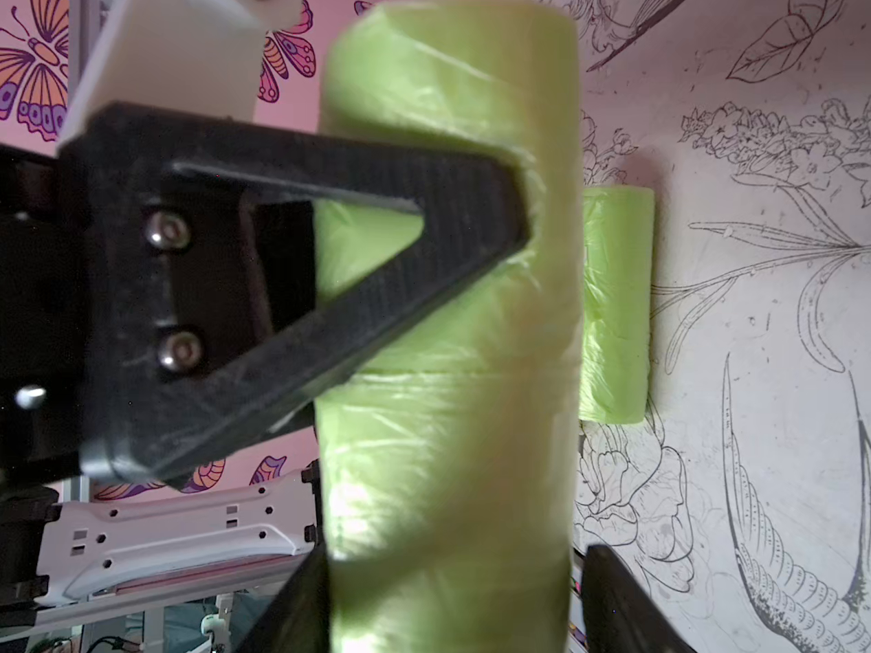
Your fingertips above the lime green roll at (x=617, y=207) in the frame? No.
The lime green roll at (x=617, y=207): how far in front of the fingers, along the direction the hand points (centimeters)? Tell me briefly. Close to 20.2 centimeters.
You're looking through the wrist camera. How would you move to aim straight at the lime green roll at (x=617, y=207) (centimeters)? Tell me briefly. 9.1 centimeters to the right and 1.8 centimeters up should do it.
